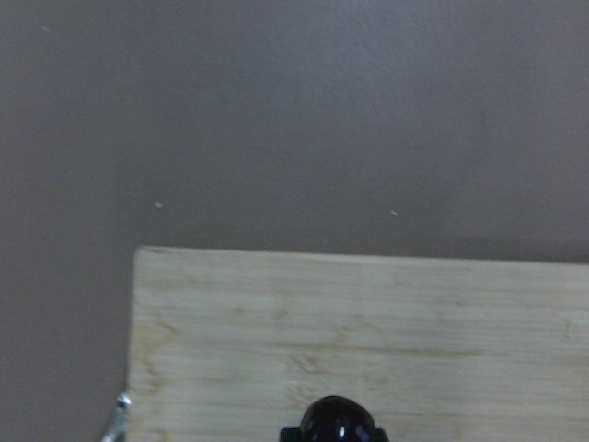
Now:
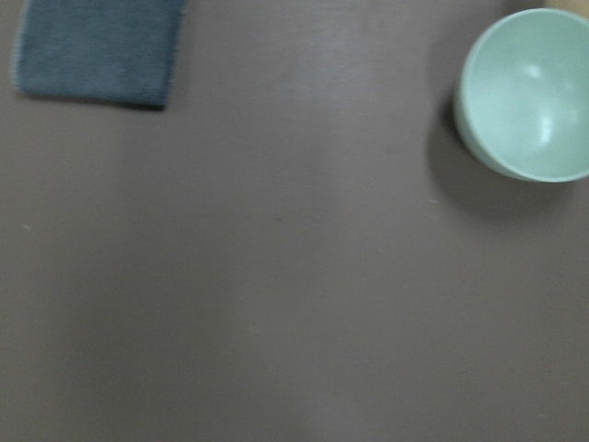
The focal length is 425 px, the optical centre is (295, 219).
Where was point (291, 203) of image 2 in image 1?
out of view
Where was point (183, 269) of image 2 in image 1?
out of view
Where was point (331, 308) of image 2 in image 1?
out of view
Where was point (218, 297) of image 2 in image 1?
out of view
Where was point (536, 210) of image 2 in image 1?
out of view
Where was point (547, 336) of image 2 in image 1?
out of view
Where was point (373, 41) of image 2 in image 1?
out of view
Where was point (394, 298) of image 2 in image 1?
out of view
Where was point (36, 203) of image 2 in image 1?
out of view
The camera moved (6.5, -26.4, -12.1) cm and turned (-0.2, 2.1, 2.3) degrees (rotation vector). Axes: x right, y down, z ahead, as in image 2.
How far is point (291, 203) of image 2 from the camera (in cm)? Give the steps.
Match in image 1: out of view, so can't triangulate
Depth by eye ≈ 35.3 cm
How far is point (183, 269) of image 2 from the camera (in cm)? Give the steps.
Match in image 1: out of view, so can't triangulate
Depth by eye ≈ 34.4 cm
